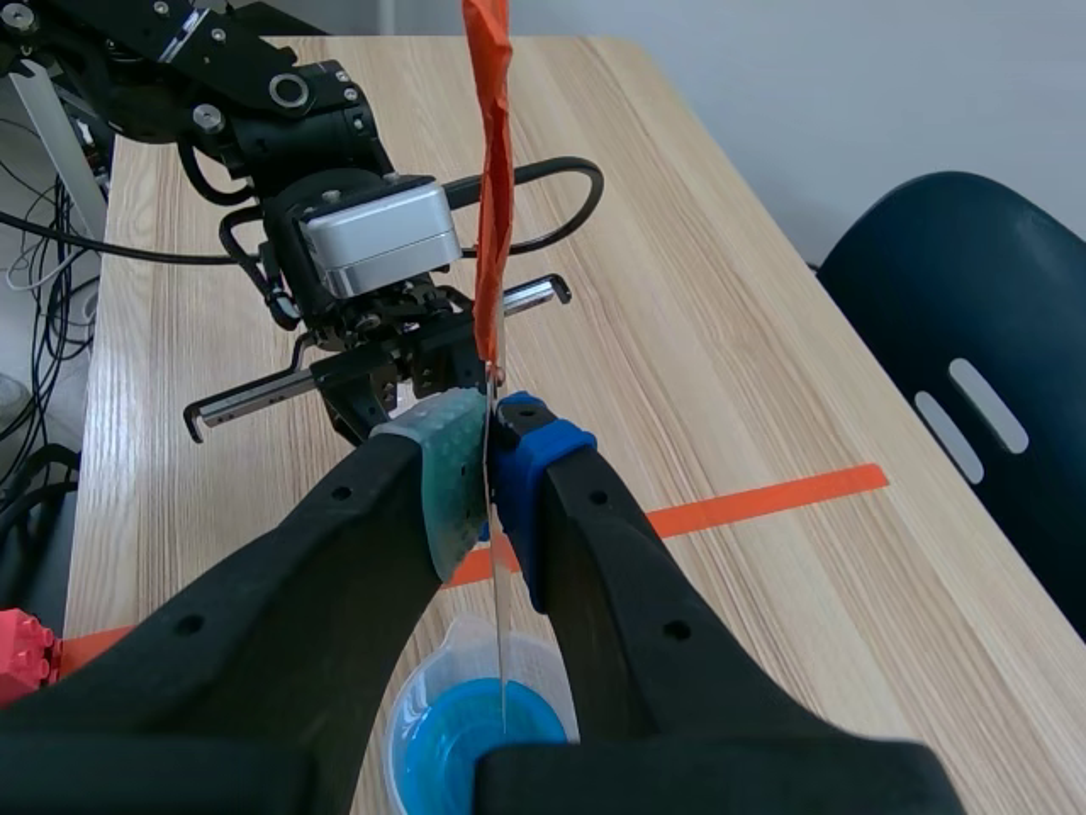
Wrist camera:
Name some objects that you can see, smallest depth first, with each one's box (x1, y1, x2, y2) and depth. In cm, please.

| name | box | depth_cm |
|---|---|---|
| blue round lid | [394, 677, 567, 815] | 32.5 |
| red plastic block | [0, 610, 59, 706] | 33.0 |
| clear plastic cup | [383, 616, 579, 815] | 33.7 |
| orange tape strip | [59, 464, 889, 677] | 45.3 |
| dark blue plastic chair | [820, 173, 1086, 638] | 63.8 |

